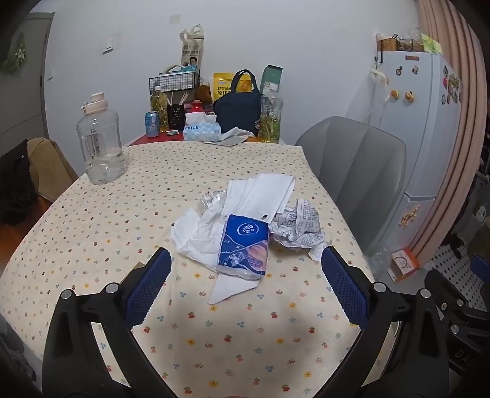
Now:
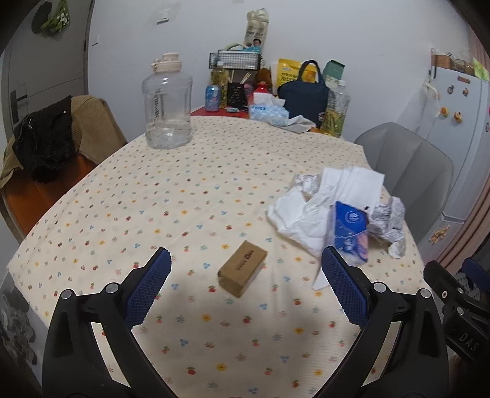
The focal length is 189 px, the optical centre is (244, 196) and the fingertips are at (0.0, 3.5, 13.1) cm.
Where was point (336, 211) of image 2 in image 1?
[227, 226]
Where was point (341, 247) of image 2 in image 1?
[226, 263]
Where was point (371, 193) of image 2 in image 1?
[273, 200]
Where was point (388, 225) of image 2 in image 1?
[296, 230]
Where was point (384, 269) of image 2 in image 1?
[303, 277]
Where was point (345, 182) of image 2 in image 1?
[247, 192]
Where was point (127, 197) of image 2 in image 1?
[70, 233]
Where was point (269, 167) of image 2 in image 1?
[189, 188]
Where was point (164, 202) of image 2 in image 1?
[95, 234]
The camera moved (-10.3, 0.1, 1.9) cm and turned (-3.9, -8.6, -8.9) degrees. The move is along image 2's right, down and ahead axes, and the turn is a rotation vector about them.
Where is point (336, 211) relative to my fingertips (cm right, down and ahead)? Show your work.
Match in image 1: (227, 226)
Lens distortion: too large to triangulate
Depth: about 21.1 cm
Right of the camera: about 11.2 cm
Down from the camera: about 1.9 cm
Offset = (right, down, depth) - fingertips = (11.2, 1.9, 21.1) - (0.0, 3.5, 13.1) = (11.2, -1.6, 8.0) cm
Between the fingers? no
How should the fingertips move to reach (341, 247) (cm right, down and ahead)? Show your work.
Match in image 1: (226, 263)
Lens distortion: too large to triangulate
Depth: about 17.6 cm
Right of the camera: about 10.2 cm
Down from the camera: about 5.5 cm
Offset = (right, down, depth) - fingertips = (10.2, 5.5, 17.6) - (0.0, 3.5, 13.1) = (10.2, 2.0, 4.5) cm
Between the fingers? no
